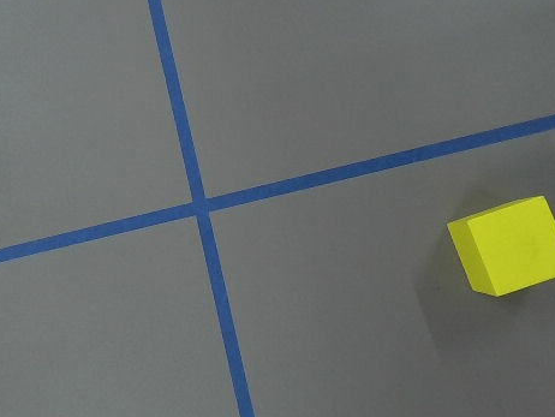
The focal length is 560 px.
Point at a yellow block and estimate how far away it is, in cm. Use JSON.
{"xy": [509, 245], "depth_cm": 34.6}
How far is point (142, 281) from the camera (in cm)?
41.3
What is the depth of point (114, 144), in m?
0.426
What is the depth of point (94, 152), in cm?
42.7
